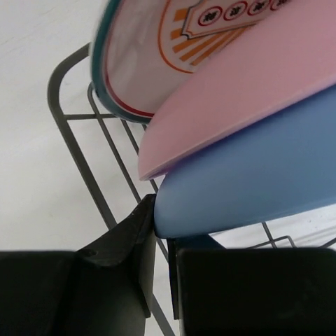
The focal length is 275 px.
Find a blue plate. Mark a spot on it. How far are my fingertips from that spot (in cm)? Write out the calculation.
Where the fingertips would meet: pixel (161, 201), depth ~ 14.9 cm
Blue plate: pixel (283, 175), depth ~ 7.3 cm
Ahead = object depth - fingertip depth = 7.3 - 14.9 = -7.6 cm
Right of the fingertips ~ 3.5 cm
Down from the fingertips ~ -1.5 cm
Distance = sqrt(ahead**2 + right**2 + down**2) = sqrt((-7.6)**2 + 3.5**2 + (-1.5)**2) = 8.5 cm
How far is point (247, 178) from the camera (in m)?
0.08
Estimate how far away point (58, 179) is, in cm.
30.2
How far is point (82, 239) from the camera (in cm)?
33.0
